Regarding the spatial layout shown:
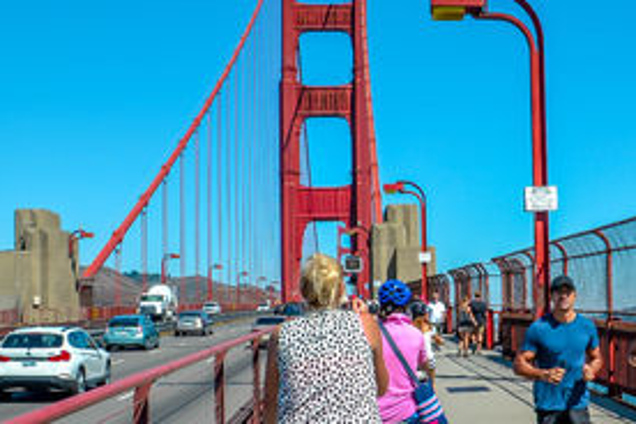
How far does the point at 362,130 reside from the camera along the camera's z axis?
212ft

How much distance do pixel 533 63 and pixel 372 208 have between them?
152ft

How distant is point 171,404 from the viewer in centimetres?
1705

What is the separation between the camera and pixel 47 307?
164 ft

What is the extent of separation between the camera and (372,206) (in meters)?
60.4

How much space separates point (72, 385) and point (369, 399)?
1717 centimetres

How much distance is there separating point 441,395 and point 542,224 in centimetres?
351

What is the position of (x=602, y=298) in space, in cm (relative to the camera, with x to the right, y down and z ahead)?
(432, 130, 1439)

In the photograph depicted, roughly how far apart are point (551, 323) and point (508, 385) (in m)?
10.9

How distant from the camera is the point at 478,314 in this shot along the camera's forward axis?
27367 millimetres

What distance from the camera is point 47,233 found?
50.0m

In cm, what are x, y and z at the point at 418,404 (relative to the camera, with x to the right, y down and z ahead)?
(65, 125, 627)

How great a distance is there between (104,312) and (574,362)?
5680 centimetres

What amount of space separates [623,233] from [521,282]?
9365mm

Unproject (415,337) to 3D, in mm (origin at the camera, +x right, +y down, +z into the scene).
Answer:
(566, 726, 5597)

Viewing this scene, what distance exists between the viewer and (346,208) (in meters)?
64.4

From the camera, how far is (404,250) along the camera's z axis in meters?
32.3

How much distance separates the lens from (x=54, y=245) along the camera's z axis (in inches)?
1984
